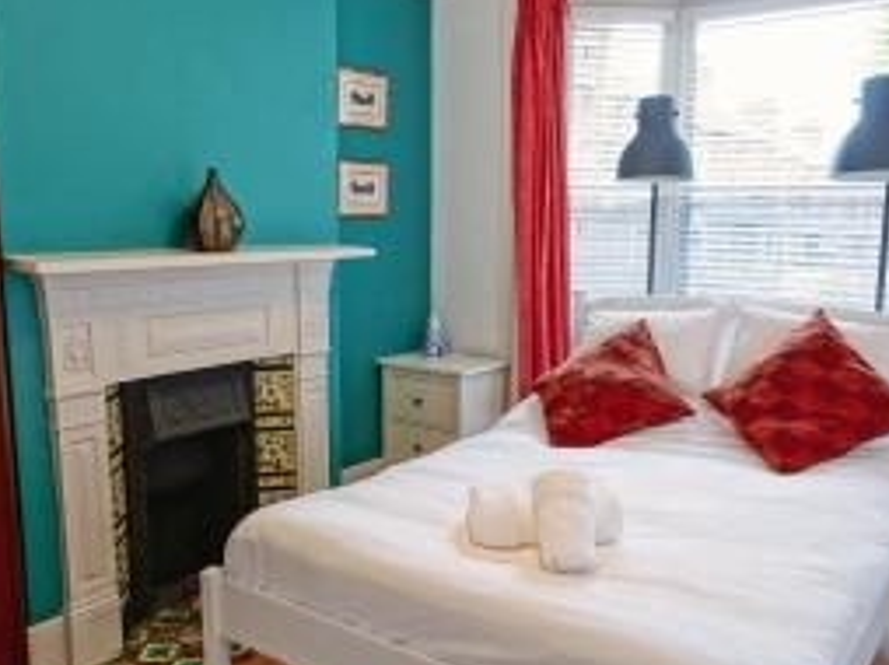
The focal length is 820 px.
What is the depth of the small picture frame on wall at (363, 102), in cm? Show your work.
Edges: (363, 69), (363, 129)
Real span ~ 27.2 cm
Span in the image = 129 - 69 = 60 px
Distance = focal length * real span / span in the image = 820 * 27.2 / 60 = 371.7 cm
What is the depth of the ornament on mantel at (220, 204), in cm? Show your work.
Edges: (213, 167), (213, 253)
Real span ~ 28.1 cm
Span in the image = 253 - 167 = 86 px
Distance = focal length * real span / span in the image = 820 * 28.1 / 86 = 267.9 cm
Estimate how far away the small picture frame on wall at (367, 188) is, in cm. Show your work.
Edges: (364, 160), (364, 218)
Real span ~ 26.7 cm
Span in the image = 218 - 160 = 58 px
Distance = focal length * real span / span in the image = 820 * 26.7 / 58 = 377.5 cm
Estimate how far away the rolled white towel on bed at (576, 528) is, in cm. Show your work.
Edges: (576, 470), (576, 574)
Real span ~ 23.1 cm
Span in the image = 574 - 470 = 104 px
Distance = focal length * real span / span in the image = 820 * 23.1 / 104 = 182.1 cm
